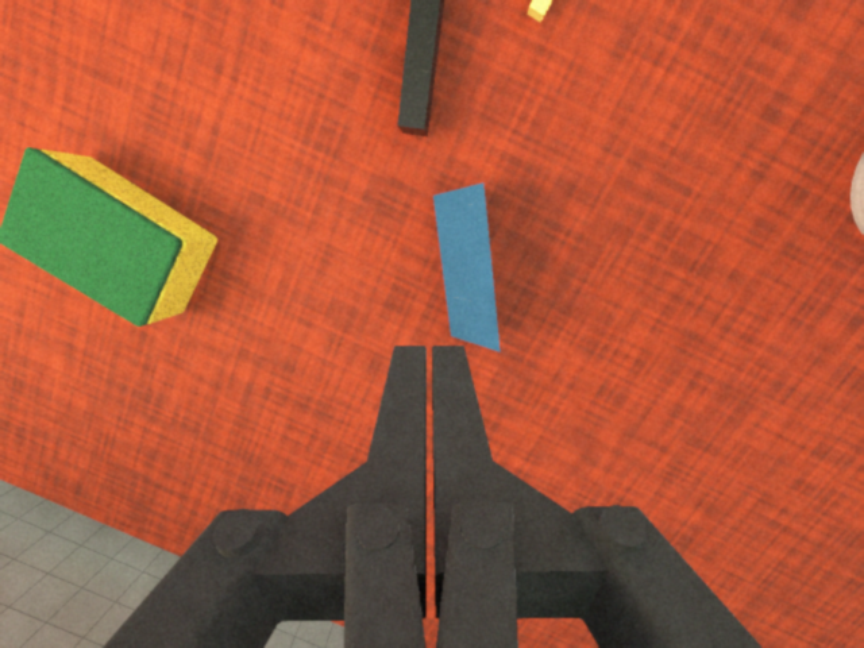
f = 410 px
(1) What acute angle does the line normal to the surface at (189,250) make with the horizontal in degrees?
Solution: Approximately 1°
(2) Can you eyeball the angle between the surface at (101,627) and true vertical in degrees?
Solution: Approximately 0°
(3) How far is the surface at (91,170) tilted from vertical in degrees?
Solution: Approximately 0°
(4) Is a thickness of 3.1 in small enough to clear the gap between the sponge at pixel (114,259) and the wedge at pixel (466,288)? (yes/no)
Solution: Yes
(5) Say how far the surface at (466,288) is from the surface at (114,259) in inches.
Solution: Approximately 8.2 in
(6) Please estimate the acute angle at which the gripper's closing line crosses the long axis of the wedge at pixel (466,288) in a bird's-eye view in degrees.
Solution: Approximately 83°
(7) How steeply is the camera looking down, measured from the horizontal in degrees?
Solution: Approximately 75°
